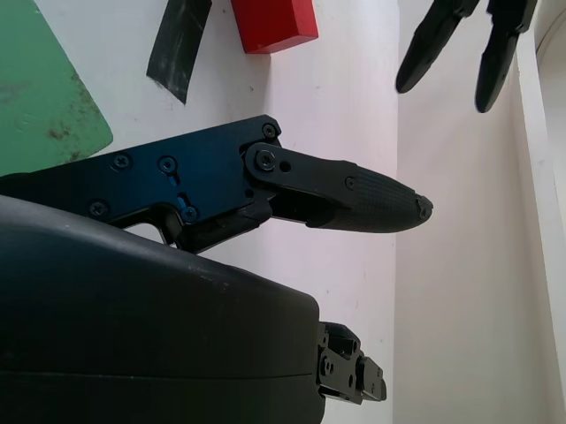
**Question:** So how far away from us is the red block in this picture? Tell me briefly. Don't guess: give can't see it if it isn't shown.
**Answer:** Maybe 0.239 m.

